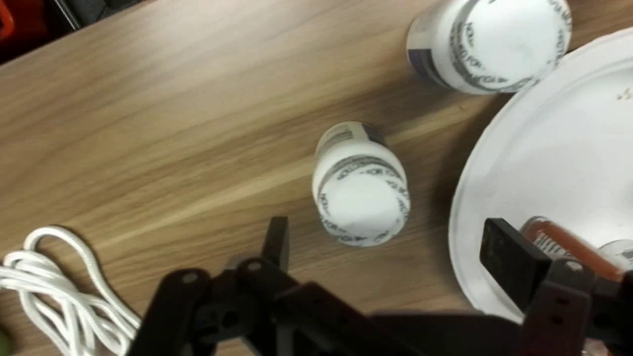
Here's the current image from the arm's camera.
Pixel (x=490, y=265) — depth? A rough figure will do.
15 cm

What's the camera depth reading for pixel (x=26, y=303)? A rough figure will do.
27 cm

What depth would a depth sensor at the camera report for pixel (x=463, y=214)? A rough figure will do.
22 cm

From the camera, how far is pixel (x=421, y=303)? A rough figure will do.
27 cm

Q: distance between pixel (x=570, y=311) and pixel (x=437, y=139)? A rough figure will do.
15 cm

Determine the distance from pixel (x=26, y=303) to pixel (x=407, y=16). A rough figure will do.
33 cm

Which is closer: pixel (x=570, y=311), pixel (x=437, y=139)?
pixel (x=570, y=311)

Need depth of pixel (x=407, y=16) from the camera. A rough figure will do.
21 cm

